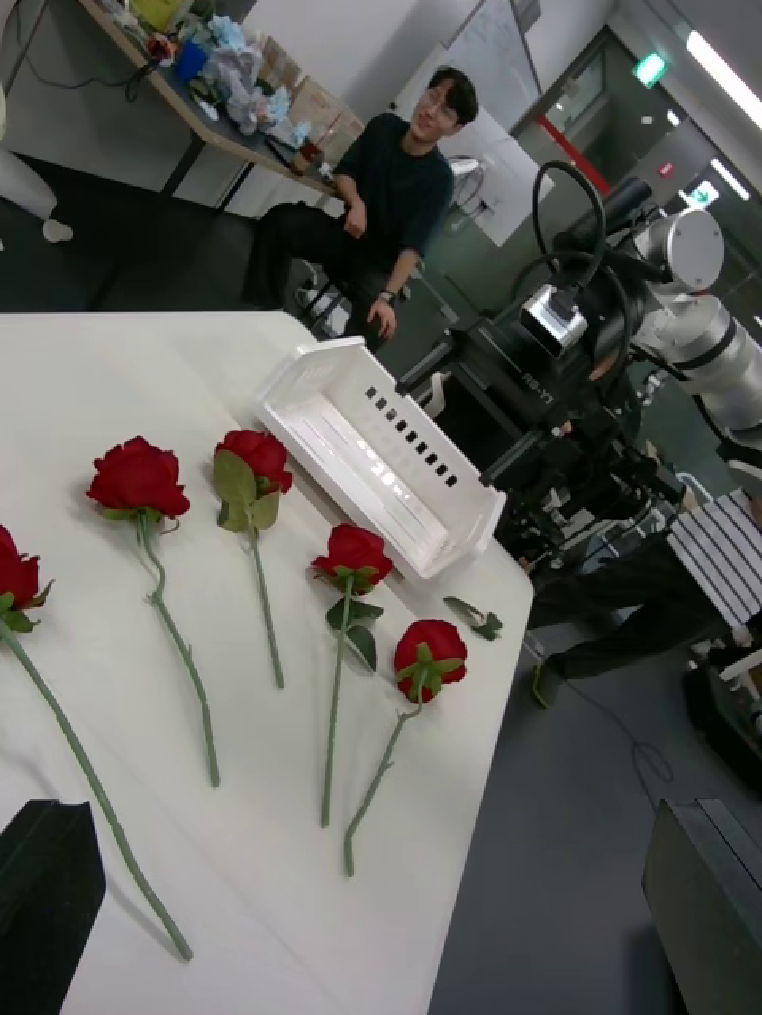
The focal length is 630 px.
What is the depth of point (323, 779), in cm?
55.1
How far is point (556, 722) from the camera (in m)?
2.60
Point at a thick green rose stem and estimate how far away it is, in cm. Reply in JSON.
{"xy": [150, 896], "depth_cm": 39.1}
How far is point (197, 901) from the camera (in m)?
0.41
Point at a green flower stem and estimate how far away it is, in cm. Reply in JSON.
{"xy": [350, 582], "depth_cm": 71.1}
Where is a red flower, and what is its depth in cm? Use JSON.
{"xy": [135, 473], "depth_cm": 55.1}
